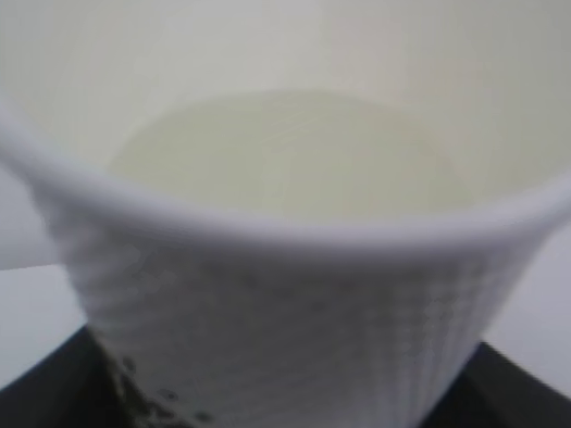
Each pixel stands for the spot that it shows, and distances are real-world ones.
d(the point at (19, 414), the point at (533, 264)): 321 mm.
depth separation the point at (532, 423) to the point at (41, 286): 225 mm.
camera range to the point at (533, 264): 333 mm.
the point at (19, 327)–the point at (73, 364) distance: 219 mm.
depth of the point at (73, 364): 83 mm.
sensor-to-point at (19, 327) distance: 274 mm.
